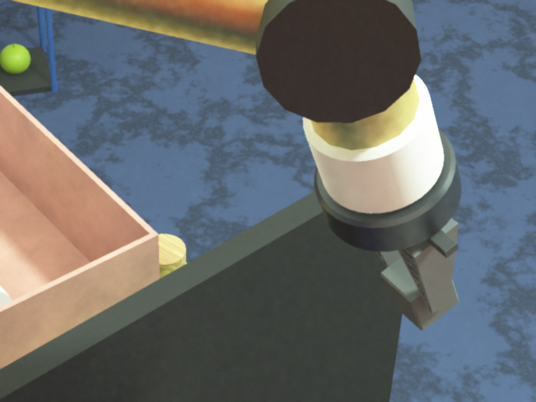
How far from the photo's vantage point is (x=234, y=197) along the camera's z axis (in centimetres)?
283.0

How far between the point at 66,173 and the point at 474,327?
144.8cm

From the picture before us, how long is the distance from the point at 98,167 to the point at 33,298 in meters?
1.791

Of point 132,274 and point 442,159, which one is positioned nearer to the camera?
point 442,159

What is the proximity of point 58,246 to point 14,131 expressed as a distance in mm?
124

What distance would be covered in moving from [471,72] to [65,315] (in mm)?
2202

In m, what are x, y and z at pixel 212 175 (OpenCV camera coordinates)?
(-0.121, -0.055, 2.882)

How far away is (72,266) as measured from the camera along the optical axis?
1.307 m

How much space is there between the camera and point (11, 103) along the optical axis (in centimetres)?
131.3

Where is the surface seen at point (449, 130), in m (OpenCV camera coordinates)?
(0.414, -0.162, 3.034)

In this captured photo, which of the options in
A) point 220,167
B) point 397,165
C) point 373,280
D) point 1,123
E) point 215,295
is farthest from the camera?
point 220,167

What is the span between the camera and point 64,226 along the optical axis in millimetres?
1329

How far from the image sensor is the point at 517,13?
3416 millimetres

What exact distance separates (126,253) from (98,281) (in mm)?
35

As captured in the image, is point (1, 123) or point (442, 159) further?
point (1, 123)

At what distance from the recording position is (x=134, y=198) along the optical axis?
2.814 metres

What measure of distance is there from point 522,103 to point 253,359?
2.265 m

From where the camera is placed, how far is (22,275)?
1.295 metres

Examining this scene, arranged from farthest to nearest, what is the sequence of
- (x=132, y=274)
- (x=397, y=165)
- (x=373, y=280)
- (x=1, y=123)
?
1. (x=1, y=123)
2. (x=132, y=274)
3. (x=373, y=280)
4. (x=397, y=165)

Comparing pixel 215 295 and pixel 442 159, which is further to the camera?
pixel 215 295

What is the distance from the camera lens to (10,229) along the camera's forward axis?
4.411 ft

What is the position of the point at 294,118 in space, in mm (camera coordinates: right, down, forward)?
(60, -189, 3046)

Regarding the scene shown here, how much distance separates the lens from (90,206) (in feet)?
4.123
